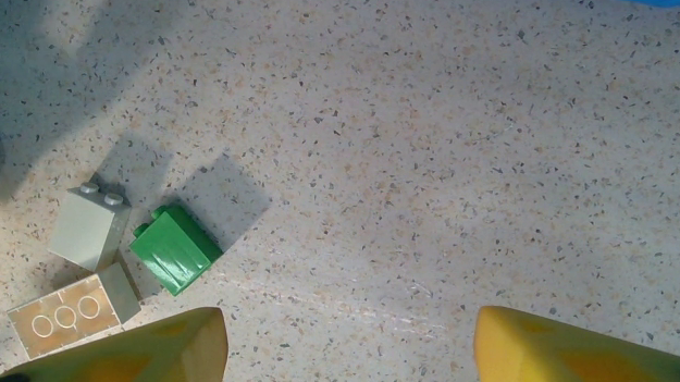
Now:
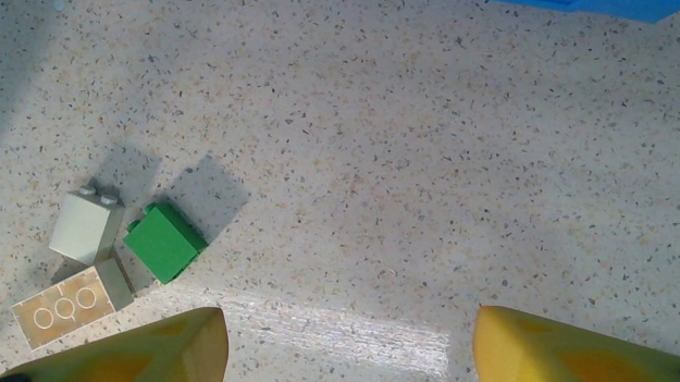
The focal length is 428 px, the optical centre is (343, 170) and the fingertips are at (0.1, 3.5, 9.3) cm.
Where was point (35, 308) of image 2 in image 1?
[33, 315]
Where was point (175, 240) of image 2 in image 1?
[186, 247]
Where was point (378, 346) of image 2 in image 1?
[407, 370]
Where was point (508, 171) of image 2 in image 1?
[567, 188]
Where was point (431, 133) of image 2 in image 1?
[481, 140]
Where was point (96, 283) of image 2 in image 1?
[99, 291]
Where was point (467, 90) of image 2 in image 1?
[526, 93]
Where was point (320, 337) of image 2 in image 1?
[343, 358]
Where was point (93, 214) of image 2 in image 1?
[95, 216]
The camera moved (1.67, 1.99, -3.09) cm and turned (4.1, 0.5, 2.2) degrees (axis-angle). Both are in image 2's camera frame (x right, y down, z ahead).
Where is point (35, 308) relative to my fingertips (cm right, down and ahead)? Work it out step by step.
In image 1: (33, 315)
Lens distortion: small
Without the rotation = (33, 315) rotated by (-4.1, -0.5, -2.2) degrees = (25, 364)
Shift in y = 364 − 308 = 56 px
Pixels from centre = 364 − 170 = 194 px
Depth = (focal length × move down − pixels from centre × move ahead) ÷ shift = (428 × 1.99 − 194 × (-3.09)) ÷ 56 = (851.72 − (-599.46)) ÷ 56 = 1451.18 ÷ 56 = 25.9 cm
Right of the camera ≈ -18.9 cm
Down from the camera ≈ 8.5 cm
Offset = (right, down, depth) − fingertips = (-18.9, 8.5, 25.9) − (0.1, 3.5, 9.3) = (-19.0, 5.0, 16.6) cm
Would the fingertips close on that exact spot? no
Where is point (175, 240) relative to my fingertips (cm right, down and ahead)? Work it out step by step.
In image 1: (186, 247)
Lens distortion: small
Without the rotation = (186, 247) rotated by (-4.1, -0.5, -2.2) degrees = (183, 286)
Shift in y = 286 − 240 = 46 px
Pixels from centre = 286 − 170 = 116 px
Depth = (focal length × move down − pixels from centre × move ahead) ÷ shift = (428 × 1.99 − 116 × (-3.09)) ÷ 46 = (851.72 − (-358.44)) ÷ 46 = 1210.16 ÷ 46 = 26.3 cm
Right of the camera = (x − centre x) × depth ÷ focal length = (175 − 343) × 26.3 ÷ 428 = -10.3 cm
Down from the camera = (y − centre y) × depth ÷ focal length = (240 − 170) × 26.3 ÷ 428 = 4.3 cm
Offset = (right, down, depth) − fingertips = (-10.3, 4.3, 26.3) − (0.1, 3.5, 9.3) = (-10.4, 0.8, 17.0) cm
Would the fingertips close on that exact spot? no
